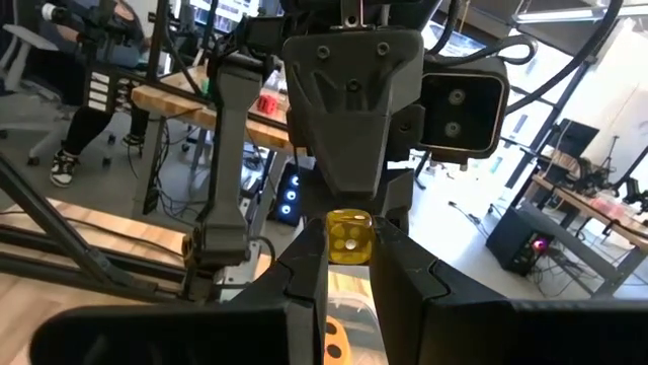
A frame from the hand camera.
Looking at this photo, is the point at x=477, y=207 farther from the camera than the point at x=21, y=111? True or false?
True
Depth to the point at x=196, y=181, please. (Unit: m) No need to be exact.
2.5 m
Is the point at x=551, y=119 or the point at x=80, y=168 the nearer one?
The point at x=80, y=168
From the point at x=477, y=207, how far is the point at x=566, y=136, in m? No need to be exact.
1.3 m
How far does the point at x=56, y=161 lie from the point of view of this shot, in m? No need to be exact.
2.0 m
